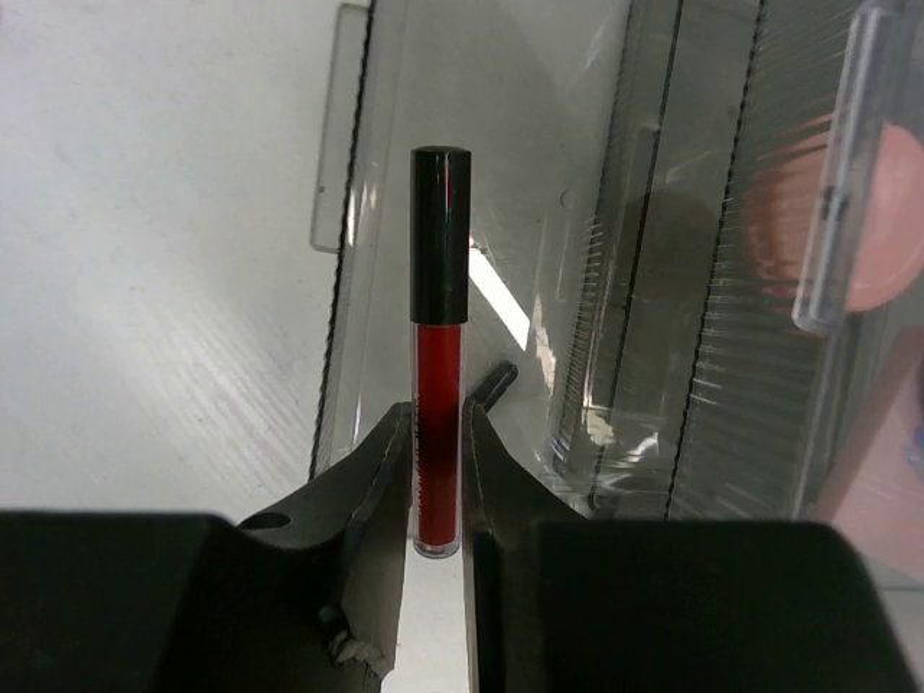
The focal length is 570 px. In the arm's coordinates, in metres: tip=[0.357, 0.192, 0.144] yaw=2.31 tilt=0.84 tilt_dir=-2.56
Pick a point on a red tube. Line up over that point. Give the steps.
Red tube: pixel (438, 361)
Spot straight below the gripper: (438, 417)
Gap right in the picture ≈ -0.003 m
Gap up in the picture ≈ 0.016 m
Picture right, in the arm's axes = (cos(yaw), sin(yaw)) = (cos(2.31), sin(2.31)) = (-0.674, 0.739)
Picture up, in the arm's axes = (-sin(yaw), cos(yaw)) = (-0.739, -0.674)
Move = gap right × picture right + gap up × picture up = -0.003 × (-0.674, 0.739) + 0.016 × (-0.739, -0.674) = (-0.010, -0.013) m
New position = tip + move = (0.357, 0.192) + (-0.010, -0.013) = (0.347, 0.179) m
Length of the move = √((-0.010)² + (-0.013)²) = 0.016 m
Lined up before moving (within 0.02 m)? 0.016 < 0.02, so yes
